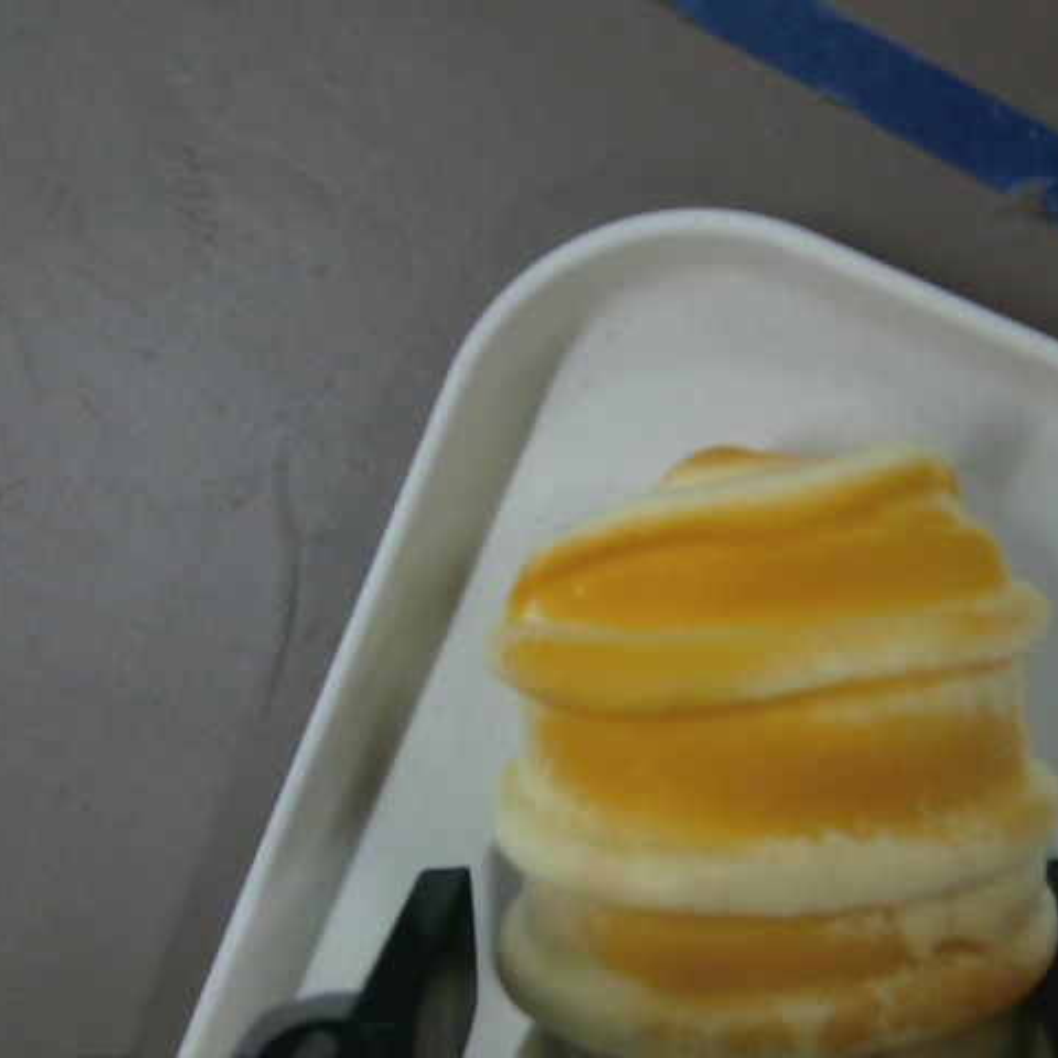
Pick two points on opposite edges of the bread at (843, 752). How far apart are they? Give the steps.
True span ~ 5.6 cm
Edges: (516, 752), (1032, 752)
Apparent span = 1032 - 516 = 516 px
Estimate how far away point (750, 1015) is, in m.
0.099
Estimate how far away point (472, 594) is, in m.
0.144
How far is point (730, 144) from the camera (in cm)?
13.5
